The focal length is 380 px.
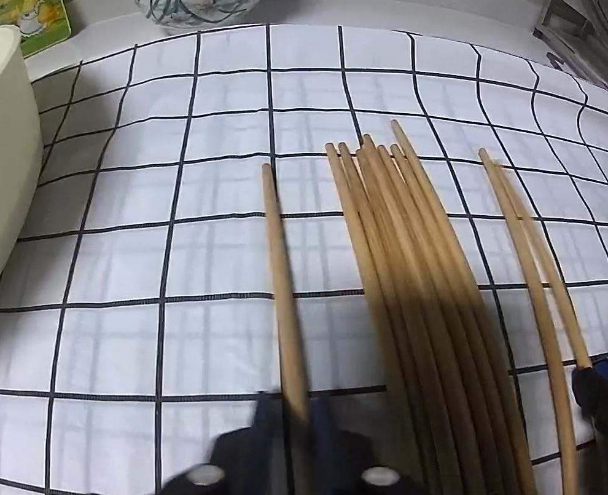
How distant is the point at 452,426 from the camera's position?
117mm

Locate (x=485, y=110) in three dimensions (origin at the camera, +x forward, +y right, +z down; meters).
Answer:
(0.227, 0.124, -0.098)

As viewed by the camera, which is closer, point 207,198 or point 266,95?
point 207,198

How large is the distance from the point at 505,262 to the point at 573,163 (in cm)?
12.5

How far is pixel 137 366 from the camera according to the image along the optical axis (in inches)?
5.01

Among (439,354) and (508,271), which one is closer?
(439,354)

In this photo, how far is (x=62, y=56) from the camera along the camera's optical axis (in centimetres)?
28.5

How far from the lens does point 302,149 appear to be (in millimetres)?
192

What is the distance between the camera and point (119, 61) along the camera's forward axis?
0.22 metres

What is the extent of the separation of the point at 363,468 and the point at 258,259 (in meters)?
0.10

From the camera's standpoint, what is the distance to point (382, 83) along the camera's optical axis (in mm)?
228

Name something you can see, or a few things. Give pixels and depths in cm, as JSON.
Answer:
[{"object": "single chopstick", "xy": [280, 265], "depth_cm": 15.2}, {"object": "checked cloth", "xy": [169, 241], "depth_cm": 15.8}]

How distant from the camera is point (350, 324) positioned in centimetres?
14.1

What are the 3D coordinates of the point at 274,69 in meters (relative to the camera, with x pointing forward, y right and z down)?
(0.226, -0.018, -0.117)

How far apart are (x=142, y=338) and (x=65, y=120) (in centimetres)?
17.7

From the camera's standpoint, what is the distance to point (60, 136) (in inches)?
7.95

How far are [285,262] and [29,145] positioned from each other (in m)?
0.15

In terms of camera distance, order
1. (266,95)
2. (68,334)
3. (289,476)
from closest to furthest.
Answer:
(289,476)
(68,334)
(266,95)
